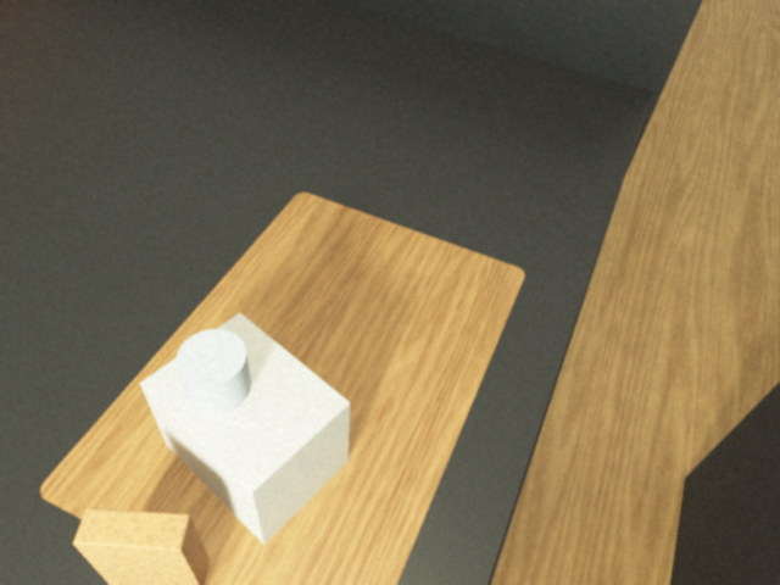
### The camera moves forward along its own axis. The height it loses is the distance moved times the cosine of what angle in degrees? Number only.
41

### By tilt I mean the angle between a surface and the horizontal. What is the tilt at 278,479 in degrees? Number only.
90

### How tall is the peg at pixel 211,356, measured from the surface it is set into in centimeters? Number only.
2.9

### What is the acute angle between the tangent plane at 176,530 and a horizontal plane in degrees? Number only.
1

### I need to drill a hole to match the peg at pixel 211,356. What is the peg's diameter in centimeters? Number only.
3.5

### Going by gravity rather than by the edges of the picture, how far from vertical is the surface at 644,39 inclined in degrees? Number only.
0

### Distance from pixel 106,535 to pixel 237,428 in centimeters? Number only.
7.6

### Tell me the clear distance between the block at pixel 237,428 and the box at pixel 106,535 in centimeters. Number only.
2.6

